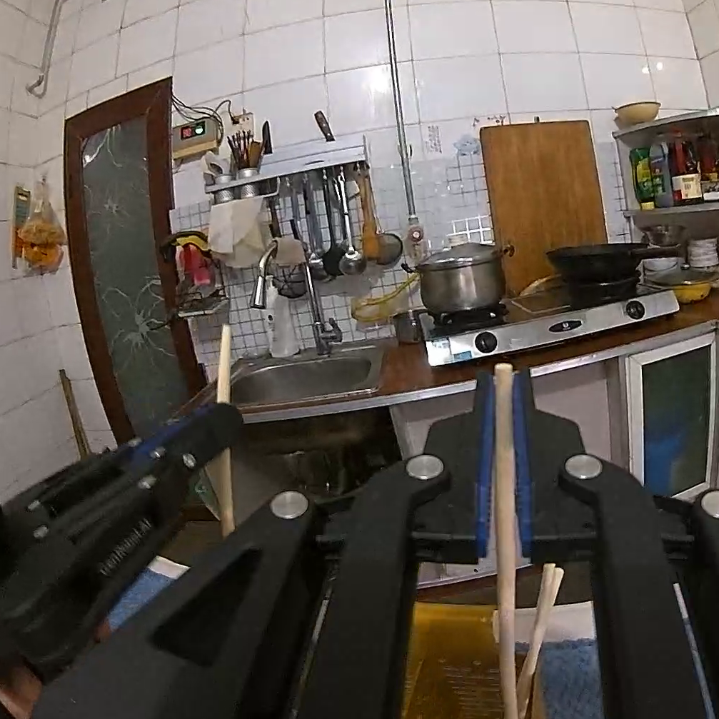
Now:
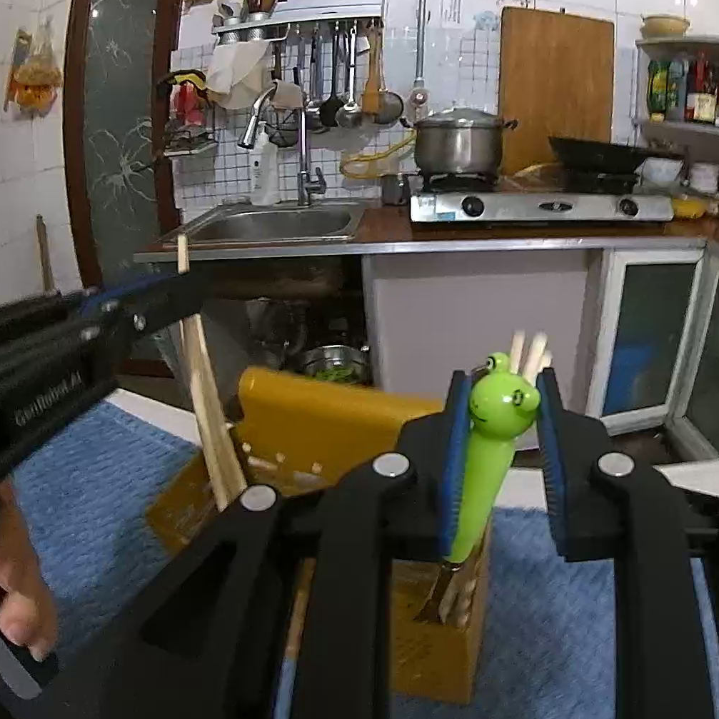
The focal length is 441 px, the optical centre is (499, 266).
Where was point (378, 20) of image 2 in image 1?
[363, 163]
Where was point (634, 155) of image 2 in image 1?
[631, 256]
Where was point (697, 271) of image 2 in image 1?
[712, 353]
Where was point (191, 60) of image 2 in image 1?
[190, 218]
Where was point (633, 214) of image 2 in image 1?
[641, 315]
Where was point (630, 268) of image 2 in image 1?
[646, 367]
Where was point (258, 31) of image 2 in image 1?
[250, 187]
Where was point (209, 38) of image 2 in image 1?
[203, 196]
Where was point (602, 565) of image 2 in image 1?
hidden
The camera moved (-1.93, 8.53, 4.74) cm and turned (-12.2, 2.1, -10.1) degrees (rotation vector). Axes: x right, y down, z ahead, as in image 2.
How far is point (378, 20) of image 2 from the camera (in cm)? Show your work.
Same point in image 1: (363, 163)
Lens distortion: too large to triangulate
Depth ≈ 124.0 cm
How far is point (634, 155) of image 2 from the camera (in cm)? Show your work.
Same point in image 1: (631, 256)
Lens distortion: too large to triangulate
Depth ≈ 119.4 cm
